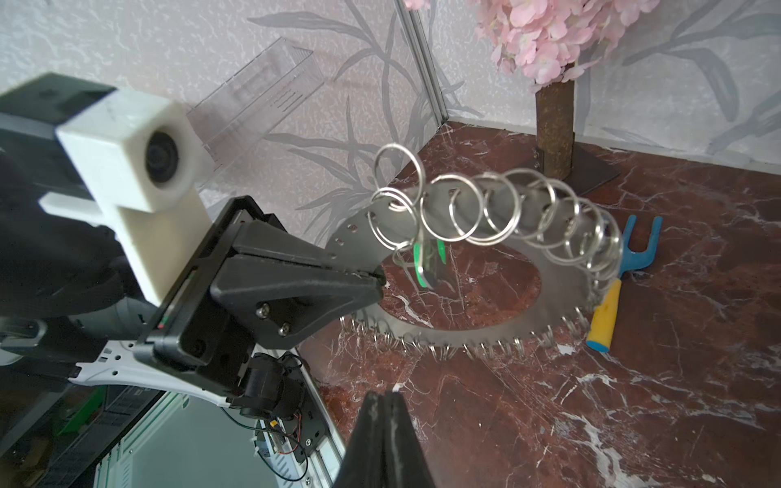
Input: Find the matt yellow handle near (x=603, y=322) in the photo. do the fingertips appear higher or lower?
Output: lower
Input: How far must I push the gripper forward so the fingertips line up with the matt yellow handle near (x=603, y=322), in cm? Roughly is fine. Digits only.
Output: 23
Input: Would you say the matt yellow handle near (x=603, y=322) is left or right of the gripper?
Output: right
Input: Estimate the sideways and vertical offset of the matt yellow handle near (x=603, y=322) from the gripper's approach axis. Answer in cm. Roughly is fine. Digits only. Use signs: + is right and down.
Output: (30, 16)
